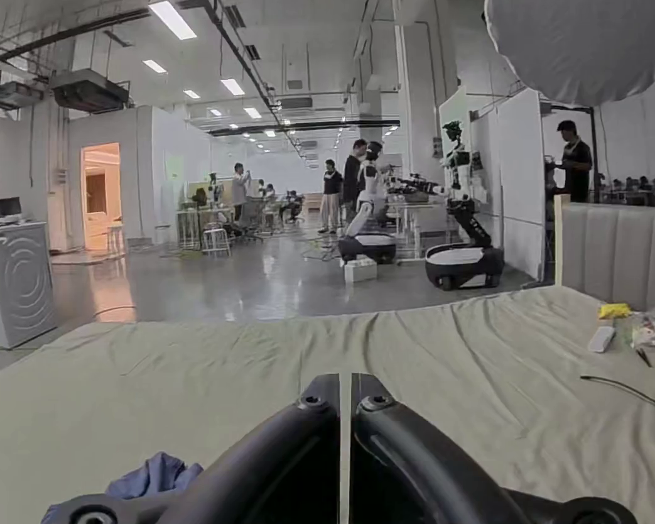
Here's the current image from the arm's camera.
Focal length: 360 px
i need the depth for the spot at pixel 127,112 ~6.29 m
What depth would a depth sensor at the camera report for the spot at pixel 139,287? ~3.93 m
Estimate how far from the lens the spot at pixel 420,272 is. ~3.78 m
